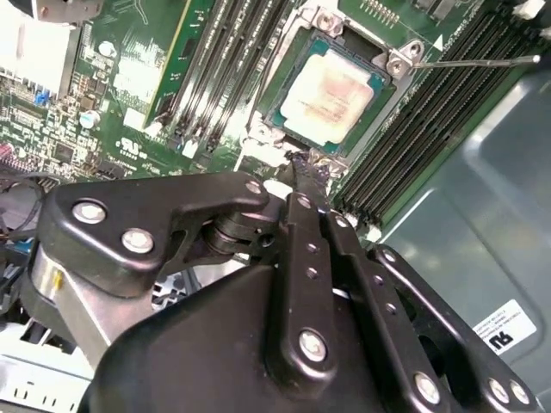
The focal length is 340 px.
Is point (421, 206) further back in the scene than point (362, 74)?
yep
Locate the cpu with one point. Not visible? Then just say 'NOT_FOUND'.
(333, 89)
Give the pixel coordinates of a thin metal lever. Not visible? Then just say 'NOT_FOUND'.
(474, 61)
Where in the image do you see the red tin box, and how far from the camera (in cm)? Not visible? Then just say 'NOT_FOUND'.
NOT_FOUND
